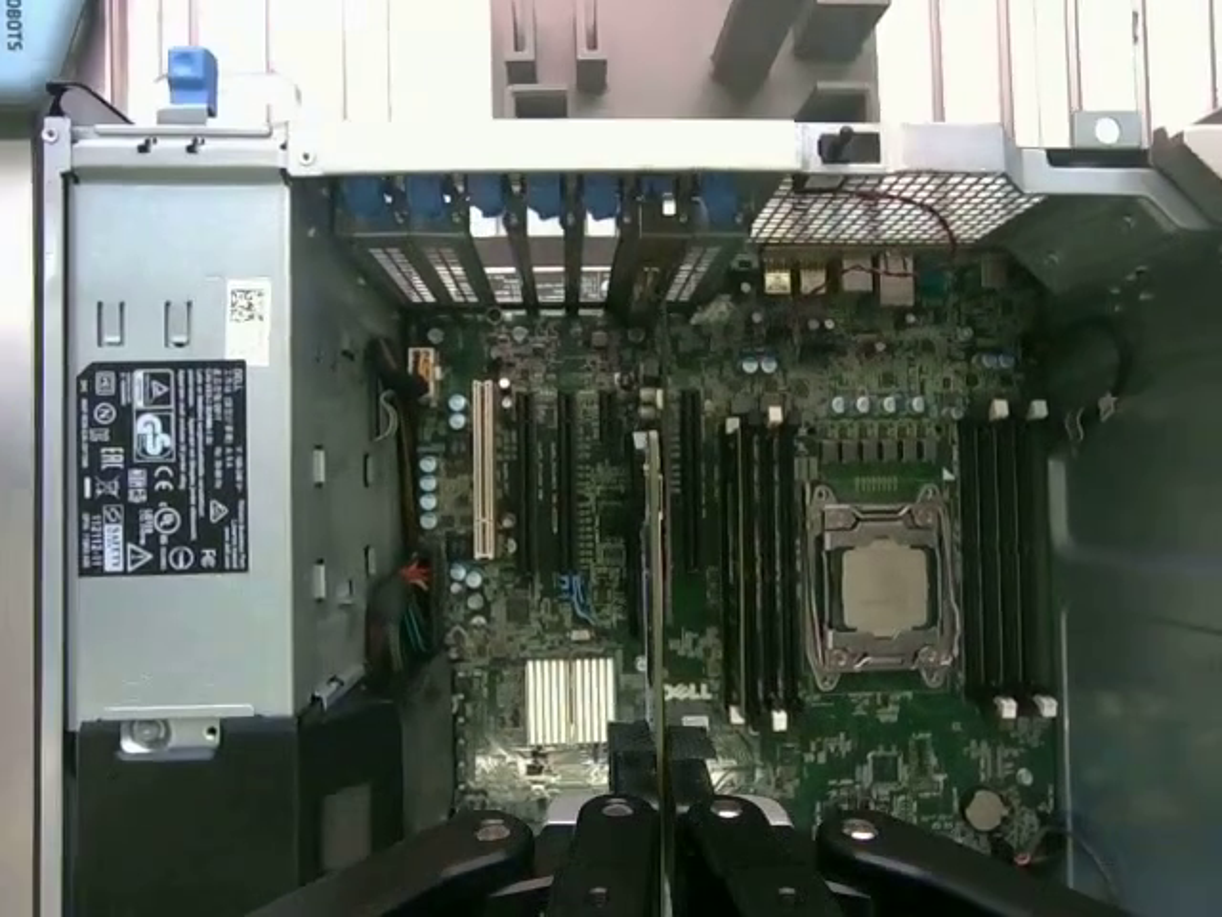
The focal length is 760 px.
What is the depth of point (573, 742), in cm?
36.7
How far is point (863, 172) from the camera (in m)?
0.235
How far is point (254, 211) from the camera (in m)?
0.228
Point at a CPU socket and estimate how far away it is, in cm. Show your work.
Location: (881, 574)
Edge pixels: (882, 505), (882, 671)
Span in the image = 671 - 505 = 166 px
Real span: about 8.3 cm
Depth = focal length * real span / span in the image = 760 * 8.3 / 166 = 38.0 cm
